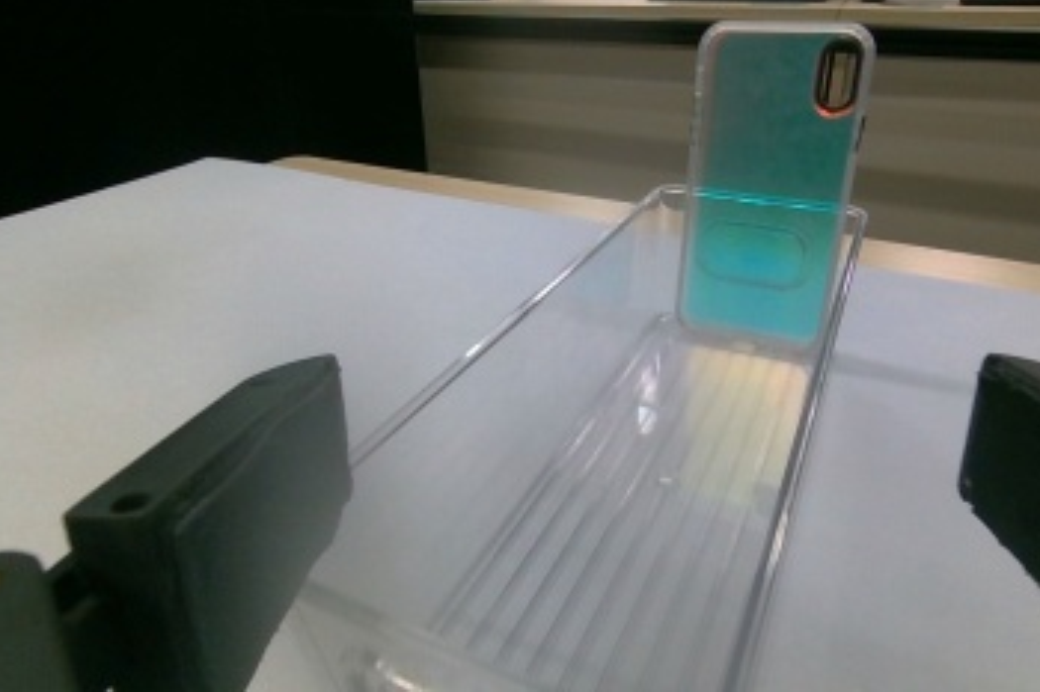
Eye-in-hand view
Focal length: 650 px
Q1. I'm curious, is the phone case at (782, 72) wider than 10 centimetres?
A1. No.

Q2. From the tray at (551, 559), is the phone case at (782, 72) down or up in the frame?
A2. Up.

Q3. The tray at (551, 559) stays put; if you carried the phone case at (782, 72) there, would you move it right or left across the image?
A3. Left.

